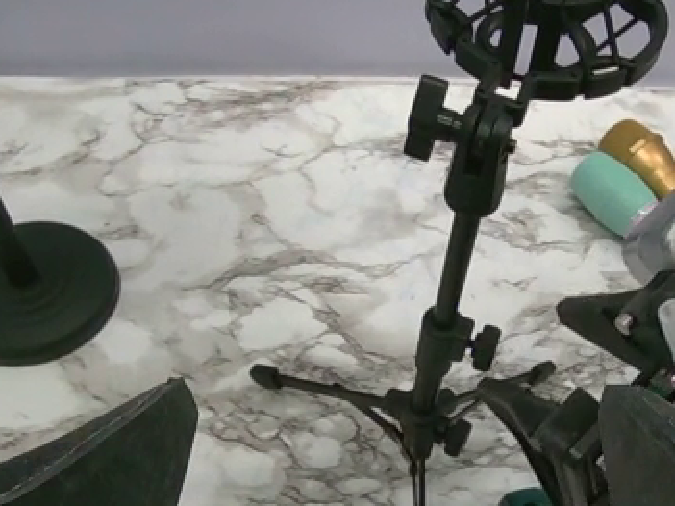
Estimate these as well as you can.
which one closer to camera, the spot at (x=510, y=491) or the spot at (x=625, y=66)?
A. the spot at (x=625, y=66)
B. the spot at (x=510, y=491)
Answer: A
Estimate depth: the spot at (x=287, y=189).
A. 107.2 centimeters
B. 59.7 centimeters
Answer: B
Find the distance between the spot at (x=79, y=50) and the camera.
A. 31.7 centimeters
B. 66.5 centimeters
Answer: B
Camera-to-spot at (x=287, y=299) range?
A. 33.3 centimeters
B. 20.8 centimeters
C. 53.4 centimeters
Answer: C
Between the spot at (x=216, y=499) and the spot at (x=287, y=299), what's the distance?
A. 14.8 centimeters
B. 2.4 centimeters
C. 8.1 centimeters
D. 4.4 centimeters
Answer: A
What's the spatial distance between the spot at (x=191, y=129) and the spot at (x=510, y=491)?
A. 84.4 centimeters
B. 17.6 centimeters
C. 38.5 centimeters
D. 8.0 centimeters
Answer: C
